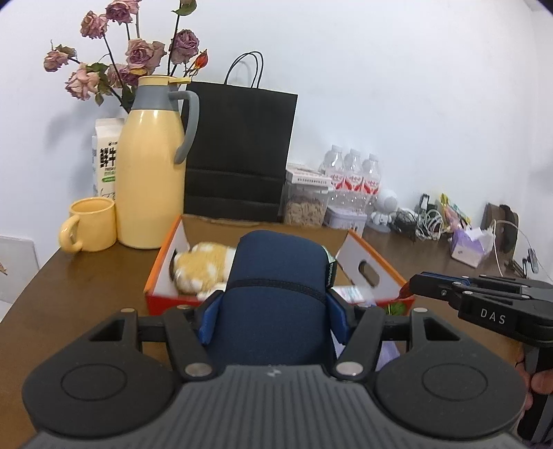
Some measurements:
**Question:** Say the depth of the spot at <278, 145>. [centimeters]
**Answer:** 56 centimeters.

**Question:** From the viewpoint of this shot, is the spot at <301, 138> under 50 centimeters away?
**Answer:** No.

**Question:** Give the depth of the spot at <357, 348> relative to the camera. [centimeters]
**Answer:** 7 centimeters.

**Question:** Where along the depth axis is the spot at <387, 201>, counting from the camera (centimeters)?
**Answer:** 74 centimeters.

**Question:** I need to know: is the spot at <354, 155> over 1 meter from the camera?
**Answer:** No.

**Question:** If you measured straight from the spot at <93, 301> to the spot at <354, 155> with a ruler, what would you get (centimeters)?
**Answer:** 72 centimeters.

